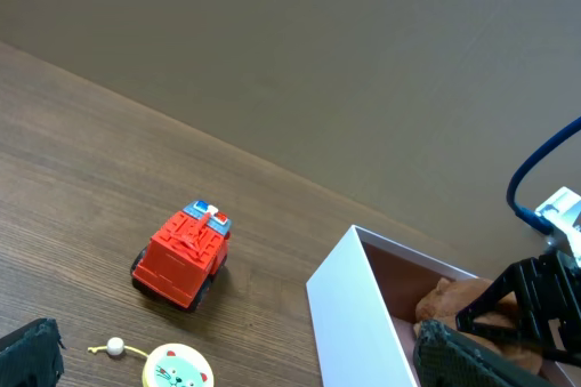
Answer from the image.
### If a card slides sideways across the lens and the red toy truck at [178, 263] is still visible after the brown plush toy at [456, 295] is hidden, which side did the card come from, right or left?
right

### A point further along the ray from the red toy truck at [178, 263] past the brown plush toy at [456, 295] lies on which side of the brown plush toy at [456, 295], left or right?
right

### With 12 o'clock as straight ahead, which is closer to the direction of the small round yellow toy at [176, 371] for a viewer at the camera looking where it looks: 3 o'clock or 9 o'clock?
9 o'clock

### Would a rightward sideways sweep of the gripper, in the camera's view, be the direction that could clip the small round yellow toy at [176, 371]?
no

